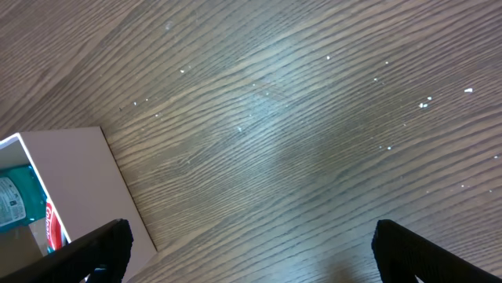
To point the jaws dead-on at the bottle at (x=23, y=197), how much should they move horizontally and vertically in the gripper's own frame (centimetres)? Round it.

Left 29cm and down 13cm.

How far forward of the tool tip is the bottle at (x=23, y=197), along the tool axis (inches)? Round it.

About 8in.

